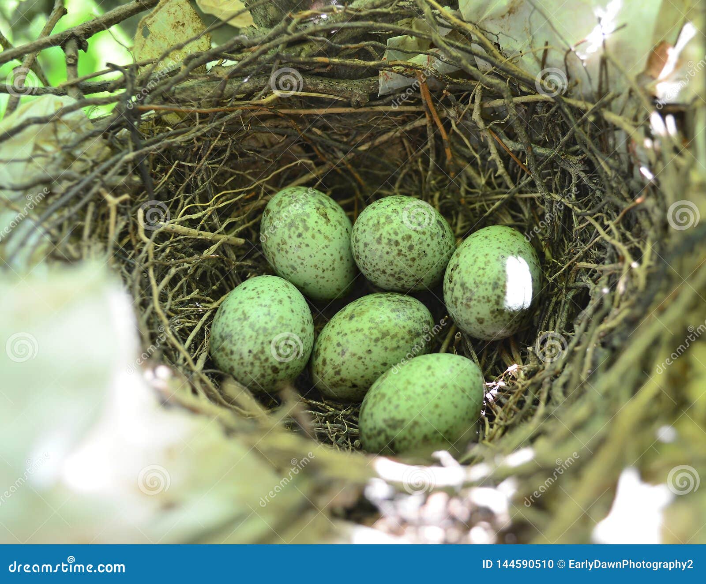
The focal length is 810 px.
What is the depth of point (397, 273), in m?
0.170
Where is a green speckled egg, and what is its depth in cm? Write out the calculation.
Pixel: (368, 342)
Opposite edges: (314, 382), (423, 305)
Apparent size = sqrt((423 - 314)^2 + (382 - 305)^2) = 133 px
Physical size ≈ 2.7 cm
Depth = focal length * physical size / apparent size = 810 * 2.7 / 133 = 16.4 cm
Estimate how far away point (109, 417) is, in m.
0.131
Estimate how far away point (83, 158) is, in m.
0.150
